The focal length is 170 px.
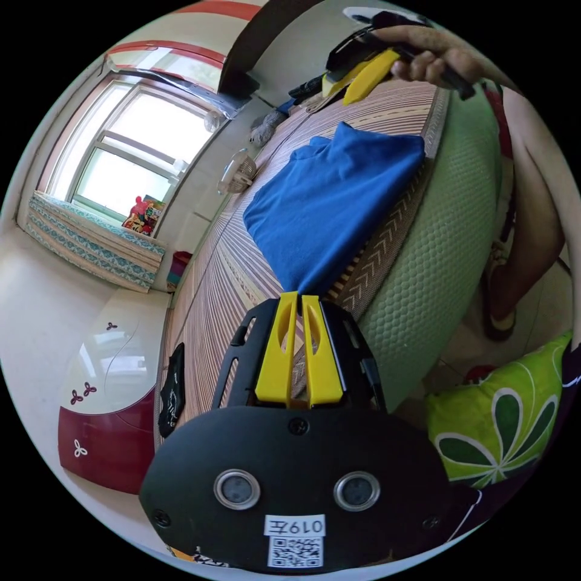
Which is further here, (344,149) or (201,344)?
(201,344)

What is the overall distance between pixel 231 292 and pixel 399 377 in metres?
0.573

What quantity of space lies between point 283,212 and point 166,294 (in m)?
3.480

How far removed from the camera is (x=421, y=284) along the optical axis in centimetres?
20.9

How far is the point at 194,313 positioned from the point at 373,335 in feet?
3.699

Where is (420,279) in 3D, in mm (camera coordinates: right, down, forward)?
(186, -24, 209)

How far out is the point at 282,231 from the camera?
1.297 feet

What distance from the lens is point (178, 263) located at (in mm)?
2785

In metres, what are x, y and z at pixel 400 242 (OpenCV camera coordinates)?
(0.162, -0.082, 0.222)

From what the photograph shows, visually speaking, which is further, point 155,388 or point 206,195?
point 206,195

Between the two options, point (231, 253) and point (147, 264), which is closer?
point (231, 253)

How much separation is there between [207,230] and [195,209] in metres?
0.465

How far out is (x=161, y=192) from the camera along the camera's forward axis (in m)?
2.343

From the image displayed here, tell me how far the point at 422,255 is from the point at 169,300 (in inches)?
139.04

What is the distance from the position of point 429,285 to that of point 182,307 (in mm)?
2020

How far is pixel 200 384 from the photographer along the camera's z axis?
592mm

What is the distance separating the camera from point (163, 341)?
1.668 m

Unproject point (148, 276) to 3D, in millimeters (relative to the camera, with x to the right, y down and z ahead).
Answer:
(-2692, -354, 2433)

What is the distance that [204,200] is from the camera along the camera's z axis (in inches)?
100.14

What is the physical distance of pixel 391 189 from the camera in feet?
0.672

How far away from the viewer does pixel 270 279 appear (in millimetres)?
445

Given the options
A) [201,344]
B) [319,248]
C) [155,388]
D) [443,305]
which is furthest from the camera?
[155,388]

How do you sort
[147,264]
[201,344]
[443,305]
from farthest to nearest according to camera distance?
[147,264] → [201,344] → [443,305]
